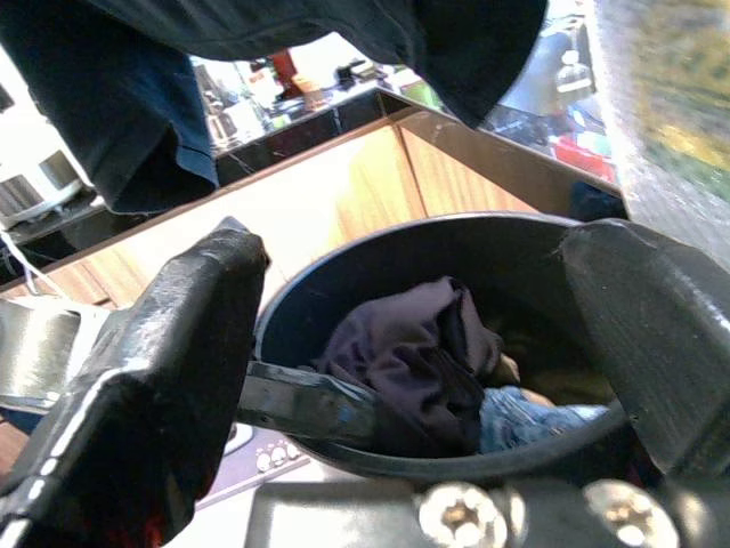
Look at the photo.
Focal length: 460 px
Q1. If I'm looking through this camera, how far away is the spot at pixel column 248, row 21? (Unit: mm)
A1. About 283 mm from the camera.

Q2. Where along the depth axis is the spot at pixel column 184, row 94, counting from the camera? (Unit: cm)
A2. Close to 43.6 cm.

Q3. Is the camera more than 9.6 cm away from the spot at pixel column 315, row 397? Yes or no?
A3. yes

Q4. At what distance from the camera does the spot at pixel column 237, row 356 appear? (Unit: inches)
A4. Looks like 3.1 in.

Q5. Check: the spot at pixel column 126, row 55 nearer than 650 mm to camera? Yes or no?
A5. yes

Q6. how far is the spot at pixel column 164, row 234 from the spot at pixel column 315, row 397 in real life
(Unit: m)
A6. 1.356 m or so.

